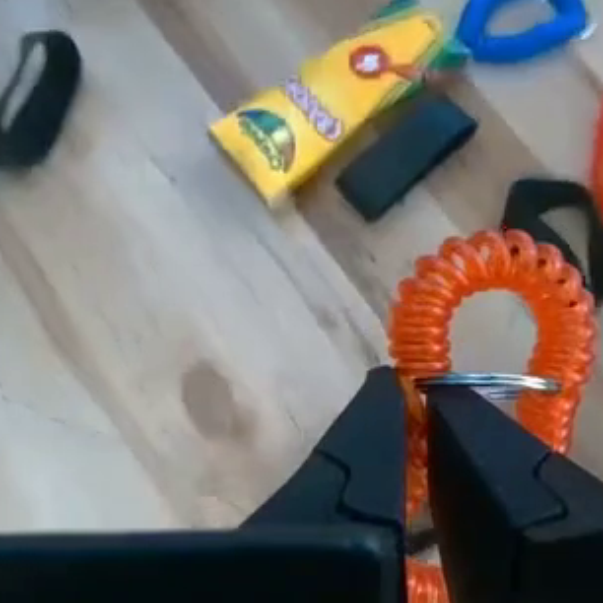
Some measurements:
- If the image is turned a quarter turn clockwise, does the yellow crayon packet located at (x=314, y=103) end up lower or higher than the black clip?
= higher
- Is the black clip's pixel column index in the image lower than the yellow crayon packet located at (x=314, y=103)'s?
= no
